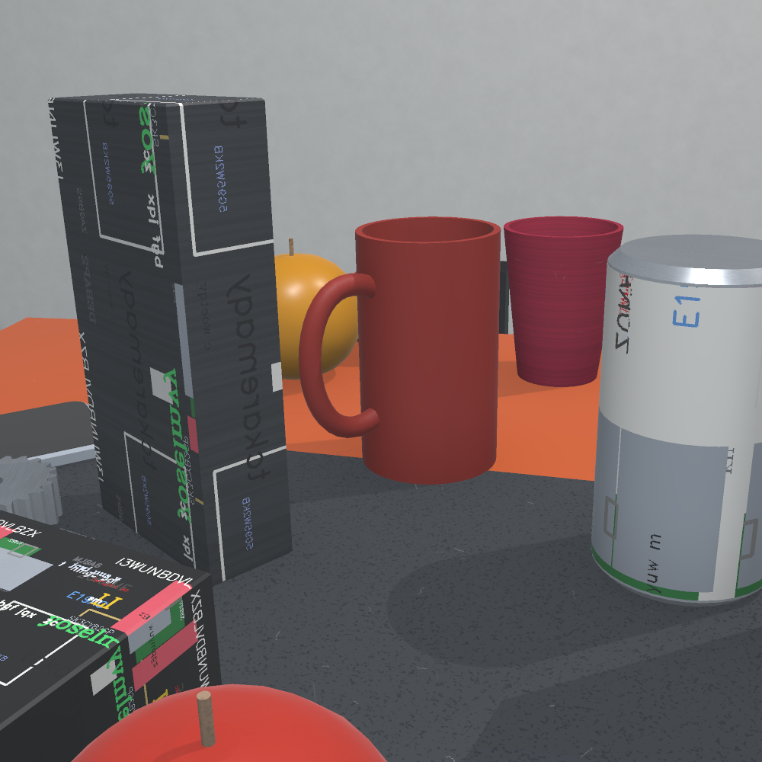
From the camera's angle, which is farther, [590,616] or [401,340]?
[401,340]

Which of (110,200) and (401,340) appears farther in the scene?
(401,340)

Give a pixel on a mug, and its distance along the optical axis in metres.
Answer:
[417, 348], 0.413 metres

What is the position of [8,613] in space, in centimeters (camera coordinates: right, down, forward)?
(-9.4, 5.9, 23.9)

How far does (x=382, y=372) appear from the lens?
16.73 inches

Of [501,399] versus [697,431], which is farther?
[501,399]

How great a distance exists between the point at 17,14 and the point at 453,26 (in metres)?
1.694

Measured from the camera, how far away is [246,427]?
1.142 ft

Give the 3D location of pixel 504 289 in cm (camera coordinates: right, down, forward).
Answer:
(40.2, -29.7, 308.5)

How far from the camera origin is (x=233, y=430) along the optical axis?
344mm

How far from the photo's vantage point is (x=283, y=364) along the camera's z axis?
1.802 ft

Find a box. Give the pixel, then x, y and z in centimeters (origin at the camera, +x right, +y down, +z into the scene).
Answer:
(179,319), at (-6.9, -2.1, 32.3)

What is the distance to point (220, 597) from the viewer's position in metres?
0.349

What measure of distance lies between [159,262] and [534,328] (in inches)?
10.88

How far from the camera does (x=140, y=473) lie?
14.88 inches

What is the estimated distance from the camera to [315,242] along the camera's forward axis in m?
3.738

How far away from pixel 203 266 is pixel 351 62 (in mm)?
3362

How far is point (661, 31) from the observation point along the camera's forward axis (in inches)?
128.44

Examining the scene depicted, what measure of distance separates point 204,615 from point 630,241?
0.196m
